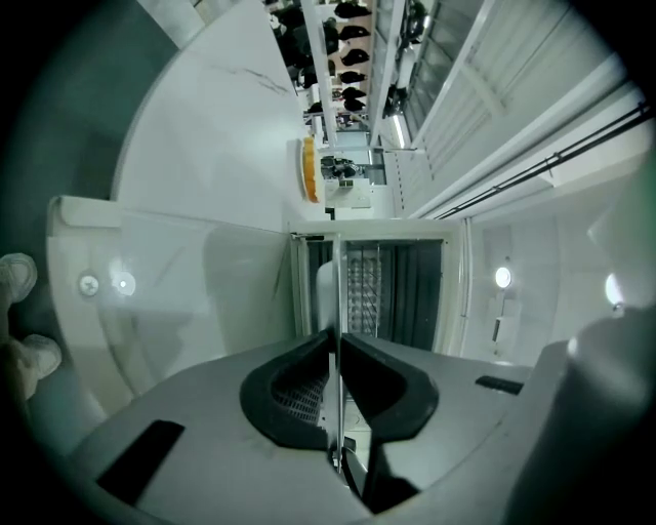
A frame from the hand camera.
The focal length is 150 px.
> For my depth test, please say which of pixel (286, 211) and pixel (364, 196) is the farther object. Answer in a sentence.
Given pixel (286, 211) and pixel (364, 196), the farther one from the lens is pixel (364, 196).
> need distance pixel (261, 214) to pixel (364, 196)
Answer in a sentence.
Pixel (261, 214) and pixel (364, 196) sit about 172.1 inches from each other.
> How far is pixel (286, 211) from pixel (276, 318)? Answer in a sentence.
A straight line from pixel (286, 211) to pixel (276, 318) would be 6.0 inches long.
